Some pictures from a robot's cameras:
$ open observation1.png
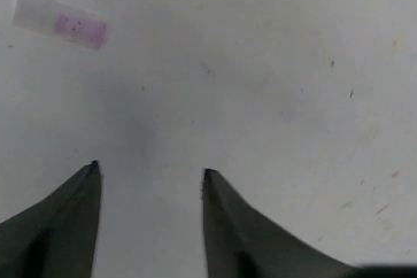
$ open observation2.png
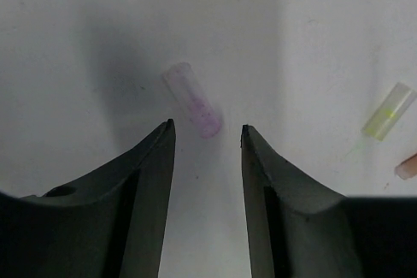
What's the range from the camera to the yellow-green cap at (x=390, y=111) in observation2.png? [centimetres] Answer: Estimated at 22.6 cm.
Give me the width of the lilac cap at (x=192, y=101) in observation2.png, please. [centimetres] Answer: I'd estimate 1.3 cm.
